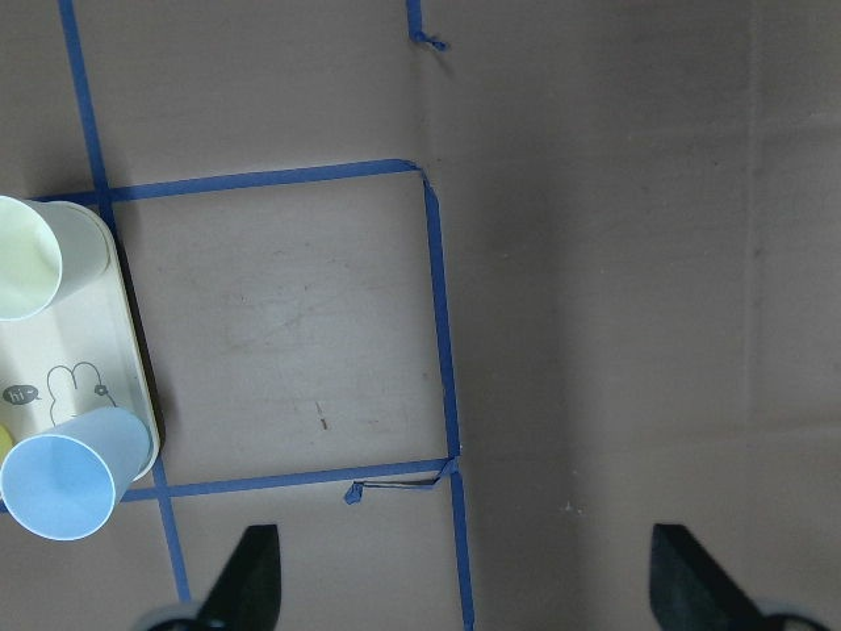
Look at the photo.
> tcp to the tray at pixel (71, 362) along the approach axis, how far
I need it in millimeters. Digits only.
312
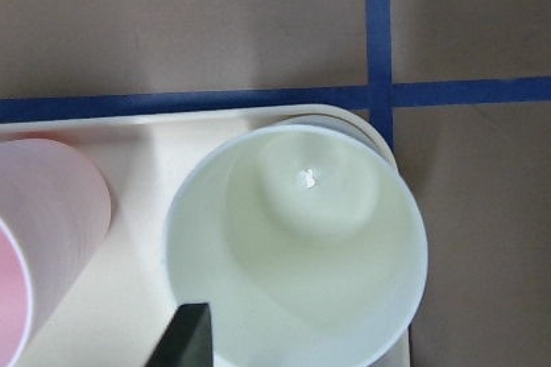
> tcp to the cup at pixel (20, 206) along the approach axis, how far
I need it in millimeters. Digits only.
28
